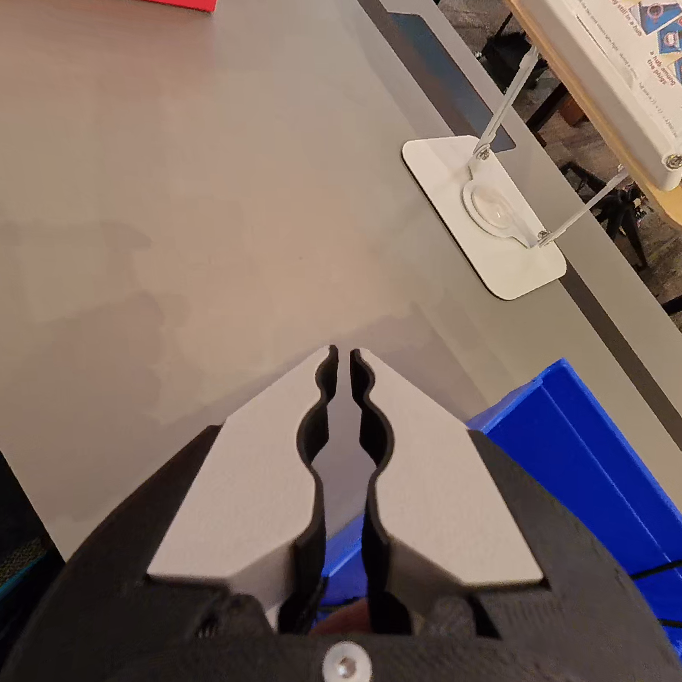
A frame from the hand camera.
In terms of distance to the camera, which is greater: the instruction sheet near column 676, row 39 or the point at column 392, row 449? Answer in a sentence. The instruction sheet near column 676, row 39 sits farther back.
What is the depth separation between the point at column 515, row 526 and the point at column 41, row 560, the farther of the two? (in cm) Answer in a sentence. The point at column 41, row 560 sits 43.0 cm further back.
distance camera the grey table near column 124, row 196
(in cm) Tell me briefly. Estimated at 33.0 cm.
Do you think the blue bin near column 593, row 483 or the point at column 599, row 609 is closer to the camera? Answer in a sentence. The closer one is the point at column 599, row 609.
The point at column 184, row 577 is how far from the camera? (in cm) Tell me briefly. 5.9 cm.
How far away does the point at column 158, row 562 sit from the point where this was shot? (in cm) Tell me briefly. Around 6.2 cm.
